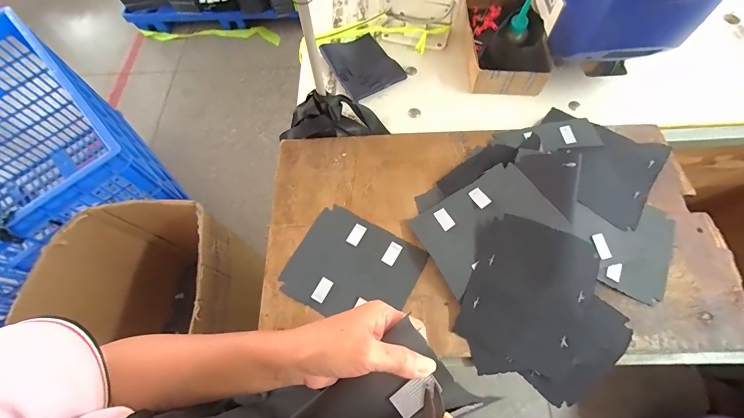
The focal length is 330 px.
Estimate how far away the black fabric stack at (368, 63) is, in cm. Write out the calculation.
Edges: (329, 43), (364, 98)
True size ≈ 13.9 cm
Size in pixels = √((364 - 329)² + (98 - 43)²) = 65 px
Distance from the camera = focal length · true size / size in pixels = 330 · 13.9 / 65 = 70.6 cm
